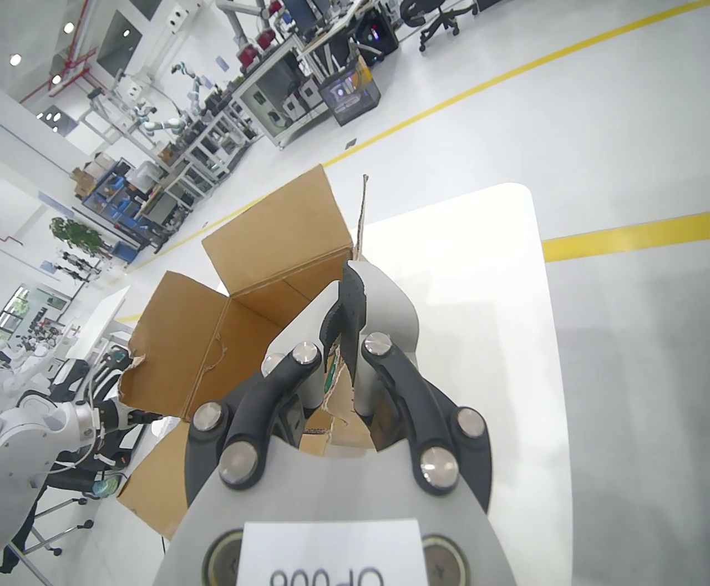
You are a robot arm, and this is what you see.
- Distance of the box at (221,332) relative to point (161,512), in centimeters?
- about 28 cm
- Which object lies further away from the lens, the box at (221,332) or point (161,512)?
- the box at (221,332)
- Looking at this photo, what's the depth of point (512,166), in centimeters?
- about 127 cm
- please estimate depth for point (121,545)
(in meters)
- about 1.42 m
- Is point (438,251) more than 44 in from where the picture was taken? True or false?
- false
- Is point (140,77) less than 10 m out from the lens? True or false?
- true
